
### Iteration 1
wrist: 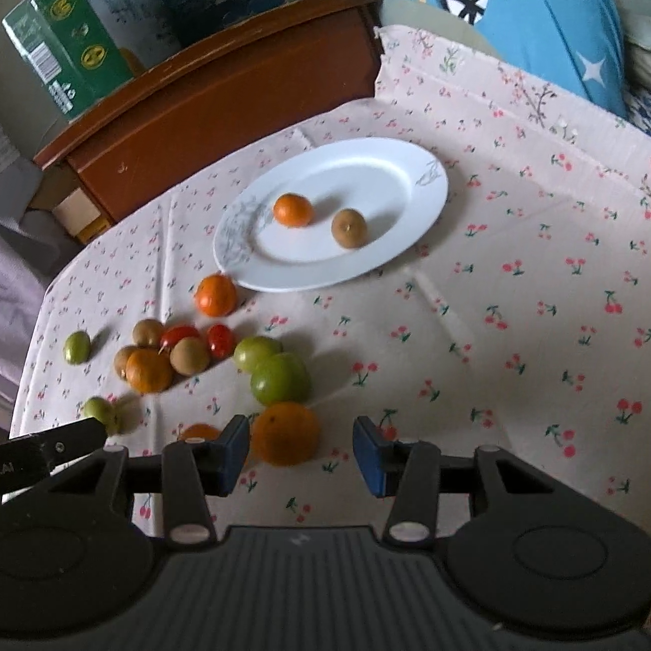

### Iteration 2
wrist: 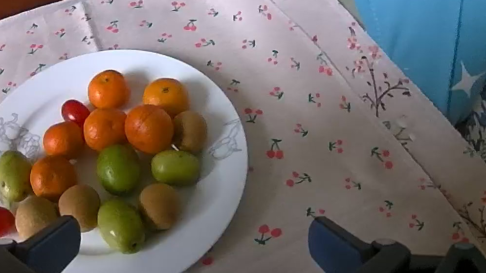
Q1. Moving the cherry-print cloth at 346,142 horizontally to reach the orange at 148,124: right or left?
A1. left

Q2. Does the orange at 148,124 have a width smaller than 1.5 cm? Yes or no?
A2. no

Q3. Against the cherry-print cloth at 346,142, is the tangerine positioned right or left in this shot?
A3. left

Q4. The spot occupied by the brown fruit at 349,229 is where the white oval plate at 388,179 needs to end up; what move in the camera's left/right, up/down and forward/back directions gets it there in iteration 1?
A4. left: 4 cm; down: 6 cm; back: 5 cm

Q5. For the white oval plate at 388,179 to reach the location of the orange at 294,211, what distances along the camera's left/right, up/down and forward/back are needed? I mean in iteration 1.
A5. left: 8 cm; down: 4 cm; back: 1 cm

